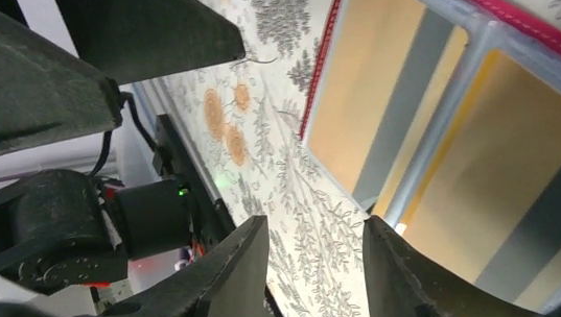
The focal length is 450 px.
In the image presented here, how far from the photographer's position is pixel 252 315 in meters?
0.114

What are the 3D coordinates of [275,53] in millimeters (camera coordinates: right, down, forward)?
(-2, -58, 251)

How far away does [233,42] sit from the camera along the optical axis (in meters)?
0.173

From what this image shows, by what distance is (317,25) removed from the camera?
213mm

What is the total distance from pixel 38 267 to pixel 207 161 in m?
0.142

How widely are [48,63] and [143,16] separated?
8.2 centimetres

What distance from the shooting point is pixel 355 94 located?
0.588 ft

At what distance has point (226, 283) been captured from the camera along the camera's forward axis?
88 millimetres

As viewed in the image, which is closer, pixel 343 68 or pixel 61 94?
pixel 61 94

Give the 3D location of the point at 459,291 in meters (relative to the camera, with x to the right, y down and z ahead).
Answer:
(0.033, 0.025, 0.080)

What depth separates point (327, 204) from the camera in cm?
23.3

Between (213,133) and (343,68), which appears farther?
(213,133)

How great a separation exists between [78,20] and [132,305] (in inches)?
5.81

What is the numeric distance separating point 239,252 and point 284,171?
161 millimetres

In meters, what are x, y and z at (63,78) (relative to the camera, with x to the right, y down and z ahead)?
(-0.048, -0.018, 0.105)

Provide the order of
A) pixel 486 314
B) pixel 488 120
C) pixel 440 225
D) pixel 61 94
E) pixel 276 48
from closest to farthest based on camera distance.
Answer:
pixel 486 314
pixel 61 94
pixel 488 120
pixel 440 225
pixel 276 48

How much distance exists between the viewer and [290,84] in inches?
9.54

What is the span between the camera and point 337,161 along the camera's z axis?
19.8 cm

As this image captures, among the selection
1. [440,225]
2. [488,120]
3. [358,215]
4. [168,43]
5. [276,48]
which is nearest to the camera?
[488,120]

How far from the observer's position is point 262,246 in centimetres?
13.2

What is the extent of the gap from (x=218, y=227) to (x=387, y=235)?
0.878 feet

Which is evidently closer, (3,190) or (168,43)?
(168,43)

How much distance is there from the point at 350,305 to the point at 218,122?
0.564 feet
